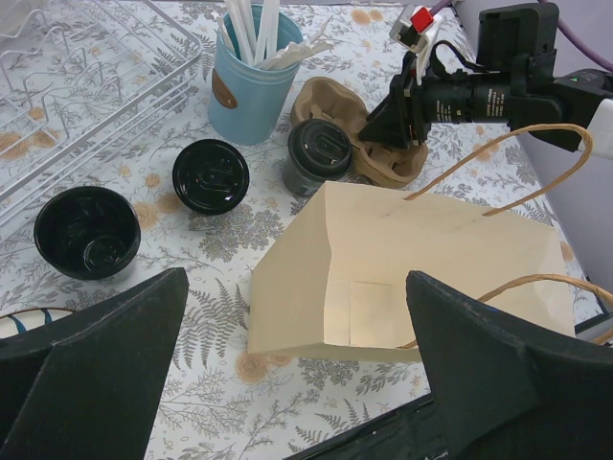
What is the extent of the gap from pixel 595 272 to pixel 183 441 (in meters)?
0.779

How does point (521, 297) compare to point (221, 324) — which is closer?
point (521, 297)

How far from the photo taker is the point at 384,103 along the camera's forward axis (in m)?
0.507

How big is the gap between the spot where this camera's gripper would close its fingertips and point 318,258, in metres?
0.107

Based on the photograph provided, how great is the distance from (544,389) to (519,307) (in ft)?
0.957

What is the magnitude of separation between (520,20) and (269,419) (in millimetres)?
515

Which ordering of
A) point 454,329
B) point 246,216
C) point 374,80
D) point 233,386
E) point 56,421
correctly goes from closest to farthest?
point 56,421 → point 454,329 → point 233,386 → point 246,216 → point 374,80

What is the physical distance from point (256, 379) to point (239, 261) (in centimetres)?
15.2

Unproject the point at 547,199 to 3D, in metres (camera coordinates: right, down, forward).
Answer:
(0.502, -0.068, 0.751)

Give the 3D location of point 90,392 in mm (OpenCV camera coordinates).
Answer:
(-46, 35, 82)

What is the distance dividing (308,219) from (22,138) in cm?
42.3

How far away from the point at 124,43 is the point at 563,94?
1.905 ft

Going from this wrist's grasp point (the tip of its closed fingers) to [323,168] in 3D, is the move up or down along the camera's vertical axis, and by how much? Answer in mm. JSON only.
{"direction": "up", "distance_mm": 99}

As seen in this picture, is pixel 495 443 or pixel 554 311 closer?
pixel 495 443

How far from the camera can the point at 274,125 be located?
0.568m

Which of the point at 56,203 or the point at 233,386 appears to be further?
the point at 233,386

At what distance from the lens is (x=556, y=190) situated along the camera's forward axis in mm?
751

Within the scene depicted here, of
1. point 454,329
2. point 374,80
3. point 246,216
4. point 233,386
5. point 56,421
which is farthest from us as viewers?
point 374,80

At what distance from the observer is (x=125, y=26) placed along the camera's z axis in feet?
1.880

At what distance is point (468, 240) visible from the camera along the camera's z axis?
0.356m

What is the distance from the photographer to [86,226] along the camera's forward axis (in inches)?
15.93

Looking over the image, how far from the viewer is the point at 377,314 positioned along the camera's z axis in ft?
1.781

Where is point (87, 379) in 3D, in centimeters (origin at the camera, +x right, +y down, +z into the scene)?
(-4.6, 3.2, 8.1)

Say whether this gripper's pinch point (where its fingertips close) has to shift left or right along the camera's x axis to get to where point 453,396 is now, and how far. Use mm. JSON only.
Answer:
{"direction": "right", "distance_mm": 45}

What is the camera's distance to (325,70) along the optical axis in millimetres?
667

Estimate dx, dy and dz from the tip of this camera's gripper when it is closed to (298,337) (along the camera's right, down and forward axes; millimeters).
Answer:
(1, 57, 123)

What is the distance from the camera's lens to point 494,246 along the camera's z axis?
13.60 inches
